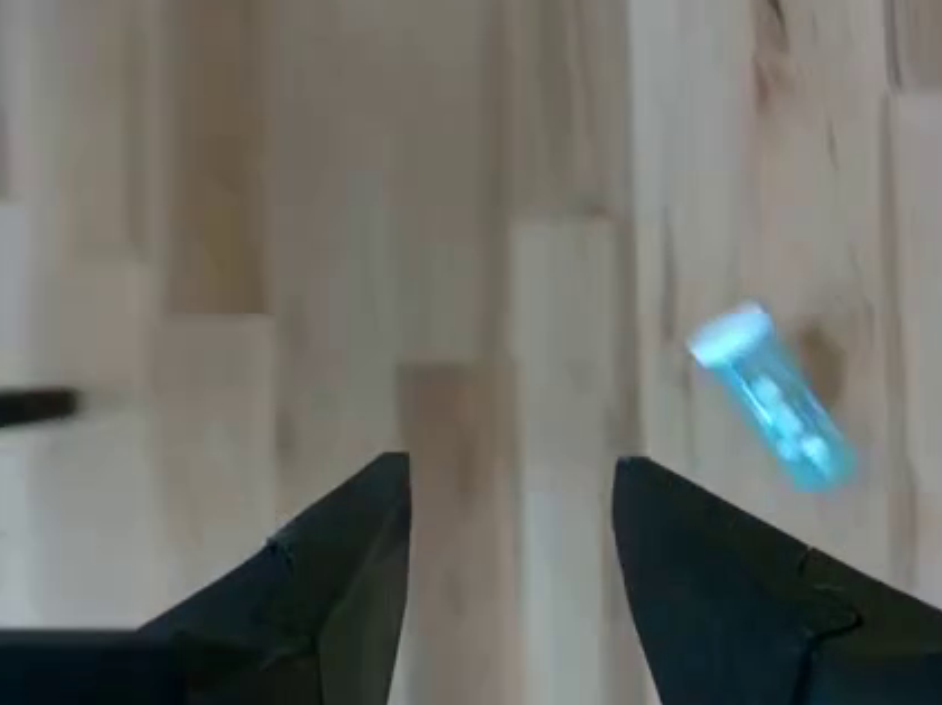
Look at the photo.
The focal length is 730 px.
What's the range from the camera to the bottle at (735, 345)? 10.1 in
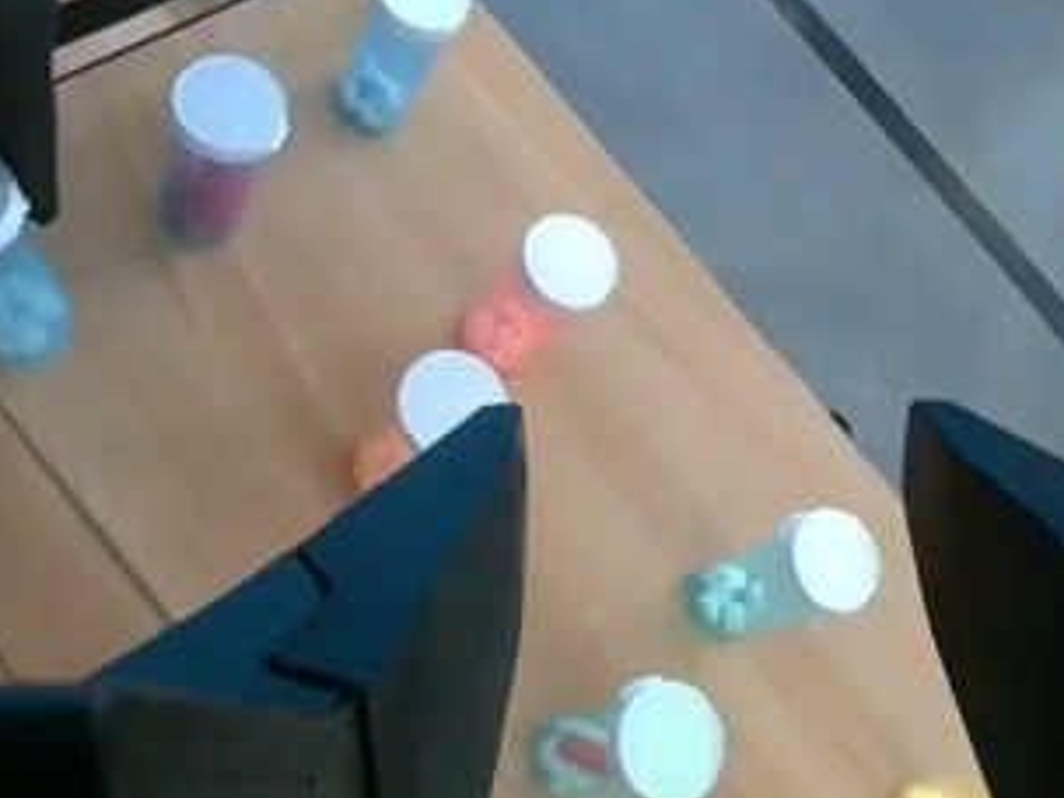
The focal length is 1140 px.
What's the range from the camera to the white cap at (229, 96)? 10.7 in
